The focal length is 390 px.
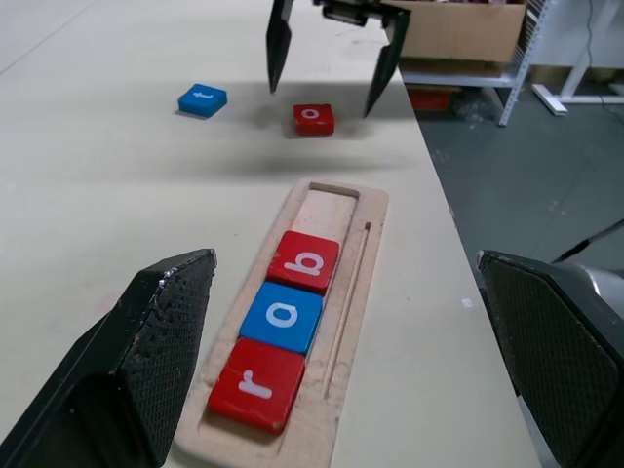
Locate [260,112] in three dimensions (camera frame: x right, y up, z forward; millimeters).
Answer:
(-42, 103, 320)

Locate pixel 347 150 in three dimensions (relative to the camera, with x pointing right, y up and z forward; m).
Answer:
(0.028, 0.064, 0.287)

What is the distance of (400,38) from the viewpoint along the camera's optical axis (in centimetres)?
27.3

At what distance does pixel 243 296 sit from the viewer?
0.621 ft

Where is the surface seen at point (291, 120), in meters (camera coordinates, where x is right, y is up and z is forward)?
(-0.016, 0.095, 0.314)

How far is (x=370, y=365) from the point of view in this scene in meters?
0.170

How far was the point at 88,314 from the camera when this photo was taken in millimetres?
183

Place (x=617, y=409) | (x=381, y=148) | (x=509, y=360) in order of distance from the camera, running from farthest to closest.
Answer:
(x=381, y=148) > (x=509, y=360) > (x=617, y=409)

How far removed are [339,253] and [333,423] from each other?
89 mm

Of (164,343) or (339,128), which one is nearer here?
(164,343)

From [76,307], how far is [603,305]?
0.675 feet

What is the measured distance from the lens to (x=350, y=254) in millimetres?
210

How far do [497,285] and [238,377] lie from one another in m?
0.107

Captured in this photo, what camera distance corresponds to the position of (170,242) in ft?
0.711

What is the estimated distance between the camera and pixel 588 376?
0.063 m

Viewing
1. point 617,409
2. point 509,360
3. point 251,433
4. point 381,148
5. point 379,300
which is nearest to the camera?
point 617,409

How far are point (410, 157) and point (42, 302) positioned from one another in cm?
24.6

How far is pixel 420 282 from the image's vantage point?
0.203 metres

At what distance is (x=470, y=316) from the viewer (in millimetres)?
189

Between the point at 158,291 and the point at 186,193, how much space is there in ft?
0.608

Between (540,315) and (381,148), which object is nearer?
(540,315)

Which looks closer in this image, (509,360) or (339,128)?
(509,360)

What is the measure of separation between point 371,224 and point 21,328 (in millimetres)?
186
